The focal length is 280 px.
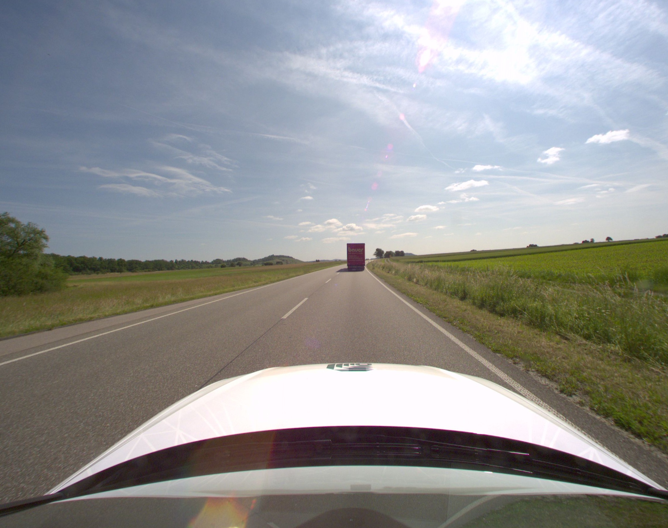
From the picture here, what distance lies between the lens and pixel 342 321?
694 cm

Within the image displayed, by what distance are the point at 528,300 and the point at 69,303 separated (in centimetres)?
2335

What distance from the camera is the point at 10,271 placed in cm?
3704

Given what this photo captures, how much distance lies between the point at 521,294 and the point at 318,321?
5.47 meters

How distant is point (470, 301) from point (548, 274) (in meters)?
9.82

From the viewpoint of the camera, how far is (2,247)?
48.3 m

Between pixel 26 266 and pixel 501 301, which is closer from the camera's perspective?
pixel 501 301

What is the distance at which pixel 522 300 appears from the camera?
23.2 feet

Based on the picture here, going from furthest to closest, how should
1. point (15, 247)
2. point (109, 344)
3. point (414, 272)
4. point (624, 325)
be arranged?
point (15, 247)
point (414, 272)
point (109, 344)
point (624, 325)

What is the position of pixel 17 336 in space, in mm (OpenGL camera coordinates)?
(-7514, -1701, -6953)

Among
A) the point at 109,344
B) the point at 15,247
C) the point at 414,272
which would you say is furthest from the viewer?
the point at 15,247

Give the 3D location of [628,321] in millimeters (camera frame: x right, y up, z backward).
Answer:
(4933, -954, -4426)

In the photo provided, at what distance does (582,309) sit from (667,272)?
8.55 m

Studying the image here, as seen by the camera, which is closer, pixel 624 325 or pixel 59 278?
pixel 624 325

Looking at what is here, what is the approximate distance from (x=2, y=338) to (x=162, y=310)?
11.6 feet

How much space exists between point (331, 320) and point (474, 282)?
6.24 m

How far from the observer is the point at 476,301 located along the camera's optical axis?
9.31m

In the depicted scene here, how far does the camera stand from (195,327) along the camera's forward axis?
687 centimetres

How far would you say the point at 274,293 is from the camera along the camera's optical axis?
44.5 ft

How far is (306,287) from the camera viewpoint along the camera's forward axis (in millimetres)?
16340

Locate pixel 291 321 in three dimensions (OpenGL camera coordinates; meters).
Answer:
(-1.06, -1.43, -7.06)

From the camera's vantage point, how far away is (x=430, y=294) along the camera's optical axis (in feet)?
38.1

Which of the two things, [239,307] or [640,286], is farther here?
[640,286]
